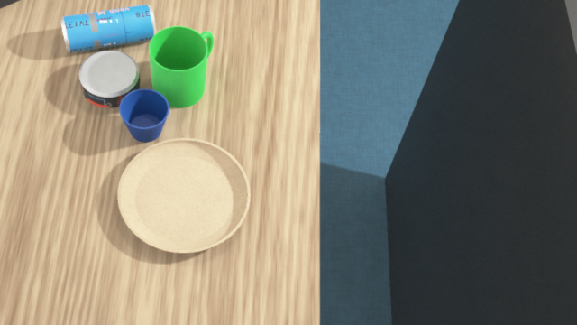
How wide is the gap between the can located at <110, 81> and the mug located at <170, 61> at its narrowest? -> 0.017 metres
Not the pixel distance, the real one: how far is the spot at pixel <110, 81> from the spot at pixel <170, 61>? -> 0.101 metres
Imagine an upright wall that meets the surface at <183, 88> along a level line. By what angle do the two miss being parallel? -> 2 deg
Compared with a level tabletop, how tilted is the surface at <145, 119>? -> 1 deg
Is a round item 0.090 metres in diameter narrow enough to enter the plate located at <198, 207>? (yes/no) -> yes
